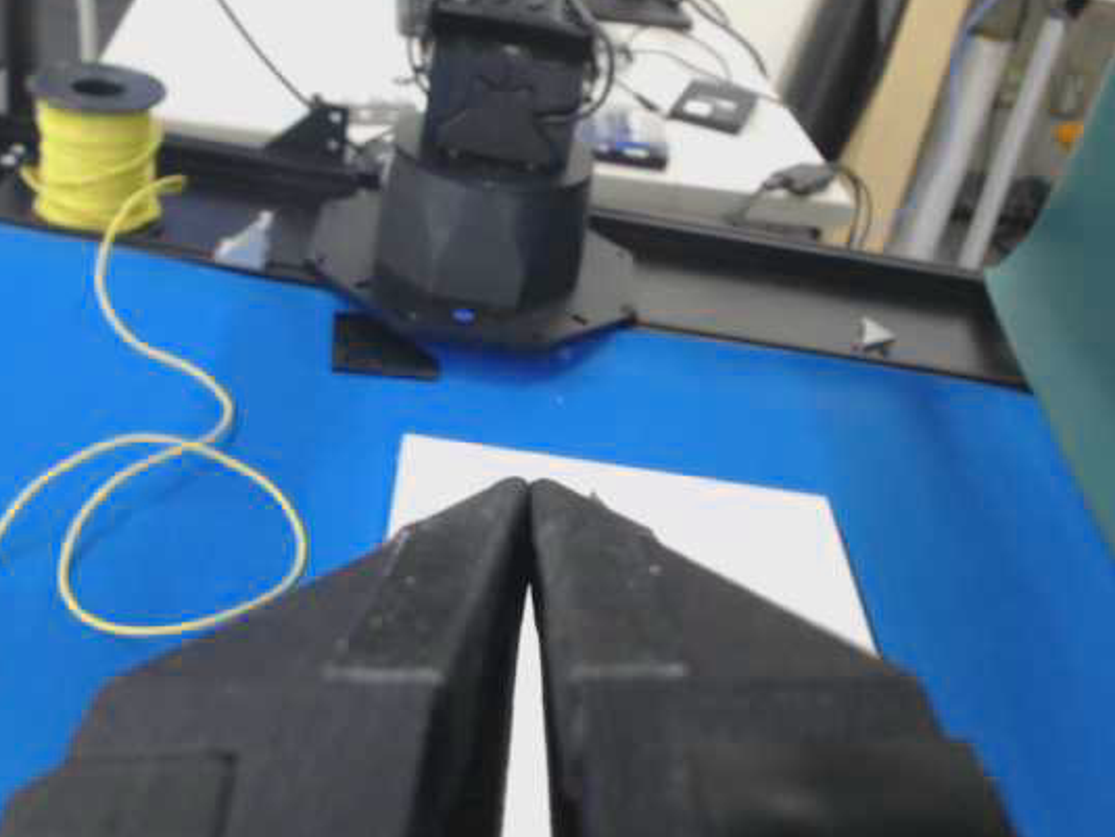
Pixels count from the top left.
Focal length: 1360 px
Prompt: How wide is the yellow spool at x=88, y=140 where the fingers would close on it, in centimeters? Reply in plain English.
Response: The real width of the yellow spool at x=88, y=140 is roughly 7.0 centimeters.

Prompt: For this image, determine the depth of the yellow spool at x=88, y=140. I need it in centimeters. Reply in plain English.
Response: The yellow spool at x=88, y=140 lies at roughly 77.8 centimeters from the camera.

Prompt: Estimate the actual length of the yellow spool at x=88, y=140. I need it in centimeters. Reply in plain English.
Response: Measured along its longest side, the yellow spool at x=88, y=140 is about 10.5 centimeters.

